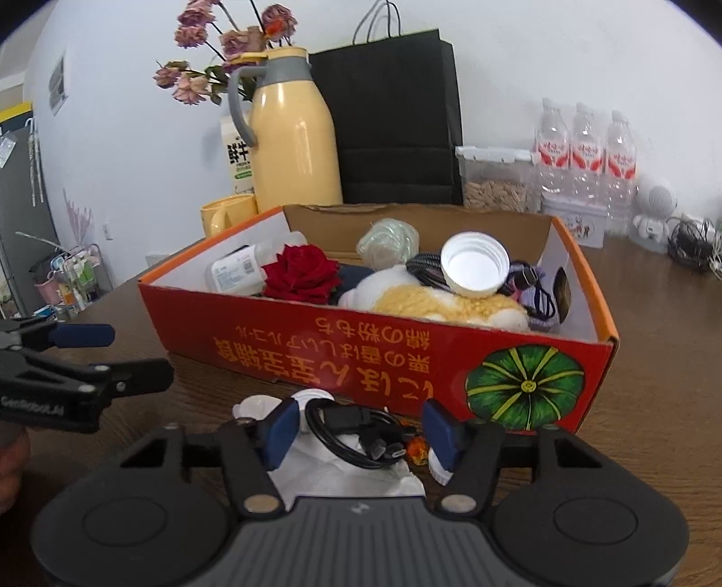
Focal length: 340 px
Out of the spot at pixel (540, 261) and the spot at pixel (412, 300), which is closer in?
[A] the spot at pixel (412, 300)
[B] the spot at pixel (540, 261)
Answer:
[A] the spot at pixel (412, 300)
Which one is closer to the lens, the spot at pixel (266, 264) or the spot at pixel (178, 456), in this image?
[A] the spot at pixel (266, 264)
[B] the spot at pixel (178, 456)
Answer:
[B] the spot at pixel (178, 456)
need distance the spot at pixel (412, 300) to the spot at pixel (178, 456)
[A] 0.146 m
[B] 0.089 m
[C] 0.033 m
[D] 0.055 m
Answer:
[A] 0.146 m
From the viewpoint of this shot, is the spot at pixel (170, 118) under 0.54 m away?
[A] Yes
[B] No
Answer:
[B] No
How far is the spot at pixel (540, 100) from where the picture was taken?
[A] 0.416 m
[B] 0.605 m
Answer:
[A] 0.416 m
